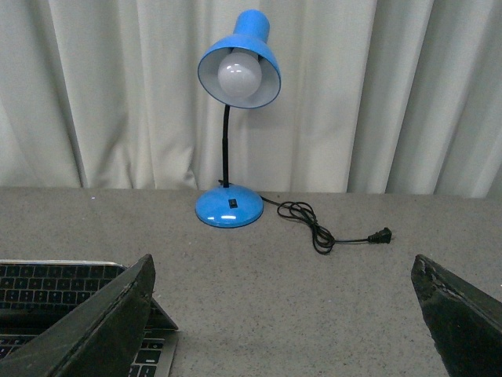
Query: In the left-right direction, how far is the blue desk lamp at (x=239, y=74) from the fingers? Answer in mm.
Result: My estimate is 25 mm left.
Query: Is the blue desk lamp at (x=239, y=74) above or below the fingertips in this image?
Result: In the image, the blue desk lamp at (x=239, y=74) is above the fingertips.
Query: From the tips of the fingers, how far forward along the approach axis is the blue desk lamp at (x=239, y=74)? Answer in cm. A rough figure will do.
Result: 34 cm more.
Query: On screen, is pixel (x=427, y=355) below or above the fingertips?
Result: Pixel (x=427, y=355) appears below the fingertips in the photo.
